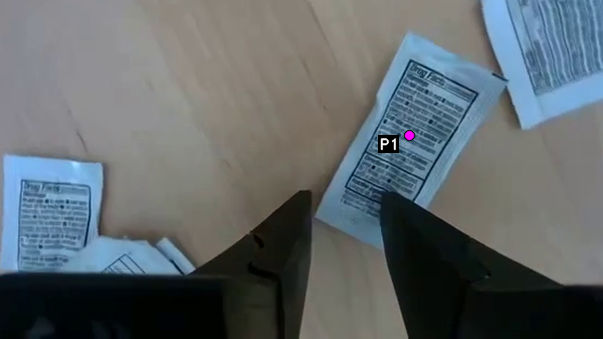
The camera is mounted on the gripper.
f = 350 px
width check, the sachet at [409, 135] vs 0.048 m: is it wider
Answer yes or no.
No.

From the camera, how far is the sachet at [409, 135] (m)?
0.103 m.

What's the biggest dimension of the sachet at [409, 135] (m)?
0.061 m.

